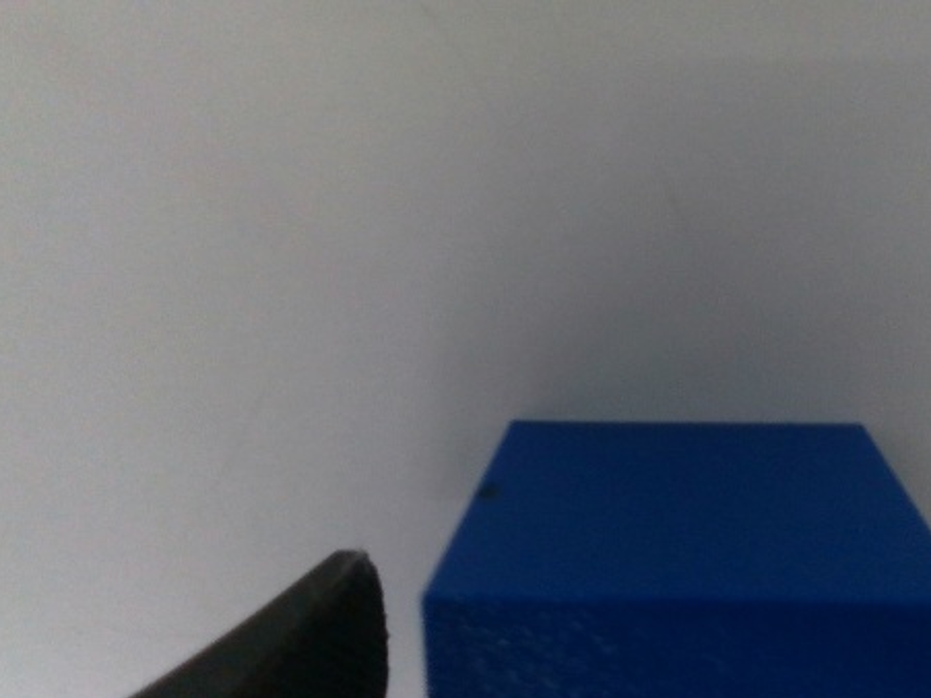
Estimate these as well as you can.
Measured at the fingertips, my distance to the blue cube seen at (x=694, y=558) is 32 mm.
